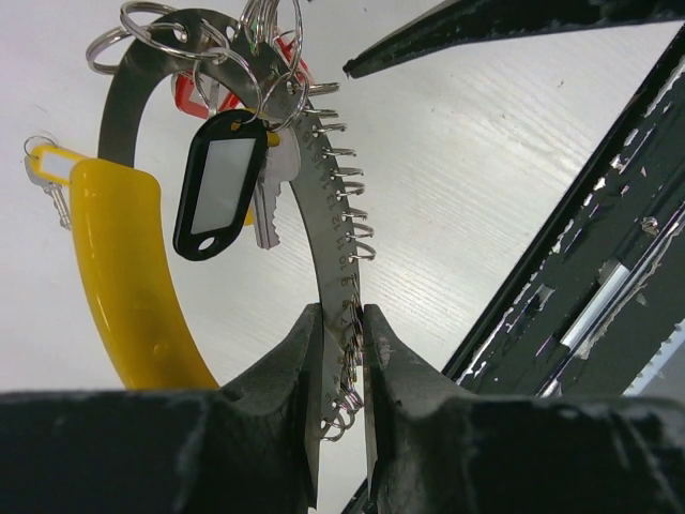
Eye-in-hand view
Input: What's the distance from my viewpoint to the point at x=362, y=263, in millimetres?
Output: 293 mm
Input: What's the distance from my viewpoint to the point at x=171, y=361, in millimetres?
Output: 88 mm
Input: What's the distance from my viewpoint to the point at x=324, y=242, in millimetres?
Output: 136 mm
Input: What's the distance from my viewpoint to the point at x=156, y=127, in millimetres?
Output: 267 mm
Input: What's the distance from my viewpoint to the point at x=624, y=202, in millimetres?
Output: 279 mm
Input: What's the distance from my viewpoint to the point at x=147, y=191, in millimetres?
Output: 82 mm
